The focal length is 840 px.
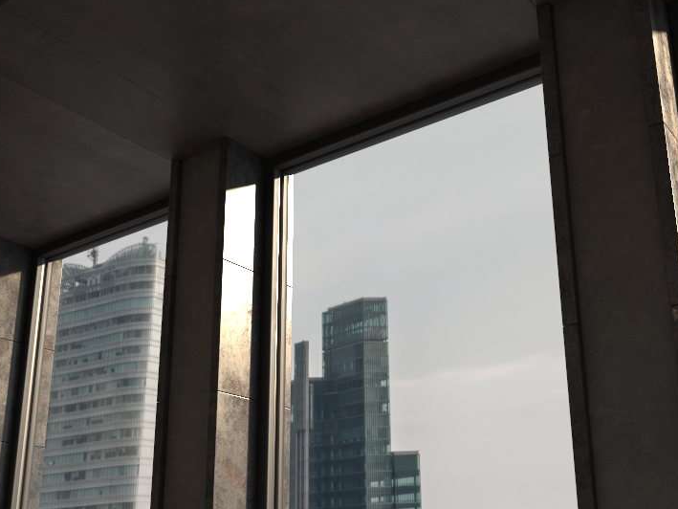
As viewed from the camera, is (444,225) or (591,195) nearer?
(591,195)

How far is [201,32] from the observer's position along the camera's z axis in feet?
10.7

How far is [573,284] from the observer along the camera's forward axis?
8.84 feet

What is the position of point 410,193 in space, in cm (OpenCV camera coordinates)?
(30, -25, 360)

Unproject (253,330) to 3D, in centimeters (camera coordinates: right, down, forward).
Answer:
(-38, 34, 380)

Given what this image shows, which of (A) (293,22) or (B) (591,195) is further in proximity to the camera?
(A) (293,22)

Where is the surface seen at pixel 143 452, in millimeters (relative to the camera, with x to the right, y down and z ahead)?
(-972, 982, 4138)

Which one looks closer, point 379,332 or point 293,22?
point 293,22

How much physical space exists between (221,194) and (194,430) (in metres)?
1.07

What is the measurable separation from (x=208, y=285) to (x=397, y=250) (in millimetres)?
880

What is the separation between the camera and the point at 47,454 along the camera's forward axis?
15.1 ft

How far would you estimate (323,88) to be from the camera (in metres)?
3.61

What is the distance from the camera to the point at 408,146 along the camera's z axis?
12.1ft

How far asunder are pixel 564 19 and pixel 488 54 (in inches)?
15.3

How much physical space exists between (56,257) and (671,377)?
3.79 m

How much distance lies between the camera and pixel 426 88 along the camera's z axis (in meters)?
3.61

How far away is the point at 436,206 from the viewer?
11.5ft

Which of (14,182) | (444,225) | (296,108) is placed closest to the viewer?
(444,225)

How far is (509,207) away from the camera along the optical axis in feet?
10.8

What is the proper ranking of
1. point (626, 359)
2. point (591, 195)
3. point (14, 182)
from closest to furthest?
point (626, 359) < point (591, 195) < point (14, 182)

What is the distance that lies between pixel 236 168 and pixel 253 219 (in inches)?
9.7

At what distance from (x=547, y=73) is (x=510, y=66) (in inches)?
17.6

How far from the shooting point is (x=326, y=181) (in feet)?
12.9
